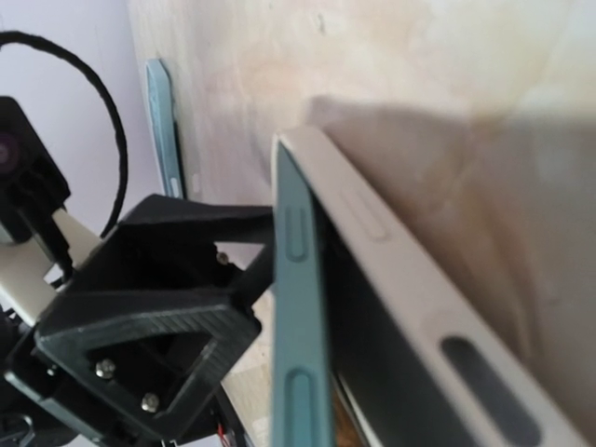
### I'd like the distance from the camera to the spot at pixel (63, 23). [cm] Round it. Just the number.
60

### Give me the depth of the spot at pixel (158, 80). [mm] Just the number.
355

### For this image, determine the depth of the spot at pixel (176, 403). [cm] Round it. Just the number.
16

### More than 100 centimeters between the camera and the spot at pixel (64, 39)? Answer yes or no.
No.

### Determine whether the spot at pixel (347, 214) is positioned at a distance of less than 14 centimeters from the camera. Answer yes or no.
Yes.

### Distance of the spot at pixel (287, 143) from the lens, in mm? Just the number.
121

